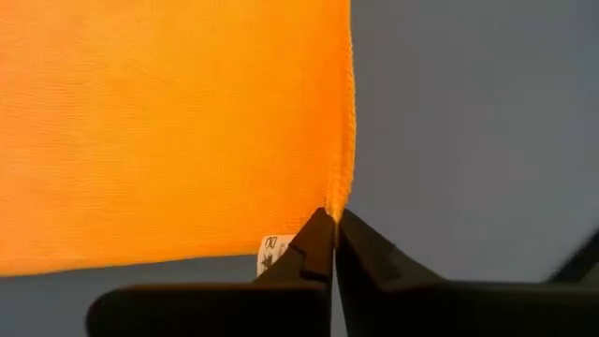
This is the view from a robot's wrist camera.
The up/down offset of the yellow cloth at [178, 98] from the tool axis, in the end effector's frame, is 1.4 in up.
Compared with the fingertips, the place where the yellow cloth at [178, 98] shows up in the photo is higher.
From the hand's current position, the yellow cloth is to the left.
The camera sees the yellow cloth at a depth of 6.0 in.
